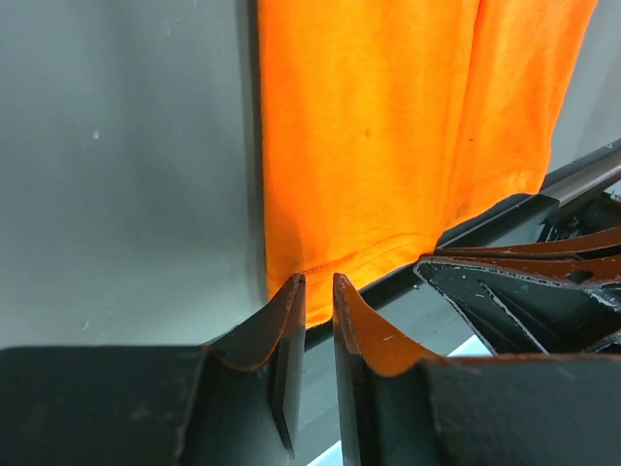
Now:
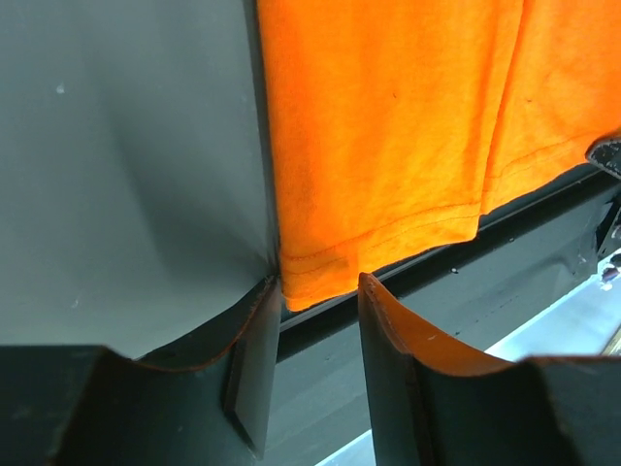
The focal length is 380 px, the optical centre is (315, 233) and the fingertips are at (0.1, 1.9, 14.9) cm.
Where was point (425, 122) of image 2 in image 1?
[395, 159]
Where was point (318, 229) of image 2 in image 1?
[306, 252]
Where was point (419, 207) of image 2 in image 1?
[390, 232]
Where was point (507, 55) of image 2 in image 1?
[459, 107]
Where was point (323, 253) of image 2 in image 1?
[309, 273]
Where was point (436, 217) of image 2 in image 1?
[402, 242]
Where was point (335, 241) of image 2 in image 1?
[320, 262]
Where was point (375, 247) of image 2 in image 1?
[356, 268]
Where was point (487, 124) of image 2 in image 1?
[446, 165]
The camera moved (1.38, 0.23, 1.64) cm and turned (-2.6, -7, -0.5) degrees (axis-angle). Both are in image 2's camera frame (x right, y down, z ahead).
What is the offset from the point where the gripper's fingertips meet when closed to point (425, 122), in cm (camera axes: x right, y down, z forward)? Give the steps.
In image 1: (395, 159)
Lens distortion: small
With the camera's turn undone = (395, 159) rotated by (2.6, 7, 0.5) degrees = (447, 139)
Shift in x = 447 - 425 = 22 px
Pixels from centre = 447 - 315 = 132 px
Depth = (focal length * move right - pixels from centre * move ahead) / shift = (380 * 1.38 - 132 * 1.64) / 22 = (524.4 - 216.48) / 22 = 307.92 / 22 = 14.0 cm
Right of the camera = (x - centre x) * depth / focal length = (425 - 315) * 14.0 / 380 = 4.1 cm
Down from the camera = (y - centre y) * depth / focal length = (122 - 233) * 14.0 / 380 = -4.1 cm
From the fingertips = (right, down, depth) - fingertips = (4.1, -4.1, 14.0) - (0.1, 1.9, 14.9) = (4.0, -6.0, -0.9) cm
Between the fingers? no
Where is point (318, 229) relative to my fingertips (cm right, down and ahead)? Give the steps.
In image 1: (306, 252)
Lens distortion: small
With the camera's turn undone = (306, 252) rotated by (2.6, 7, 0.5) degrees = (352, 235)
Shift in x = 352 - 318 = 34 px
Pixels from centre = 352 - 315 = 37 px
Depth = (focal length * move right - pixels from centre * move ahead) / shift = (380 * 1.38 - 37 * 1.64) / 34 = (524.4 - 60.68) / 34 = 463.72 / 34 = 13.6 cm
Right of the camera = (x - centre x) * depth / focal length = (318 - 315) * 13.6 / 380 = 0.1 cm
Down from the camera = (y - centre y) * depth / focal length = (229 - 233) * 13.6 / 380 = -0.1 cm
From the fingertips = (right, down, depth) - fingertips = (0.1, -0.1, 13.6) - (0.1, 1.9, 14.9) = (0.0, -2.0, -1.3) cm
Between the fingers? no
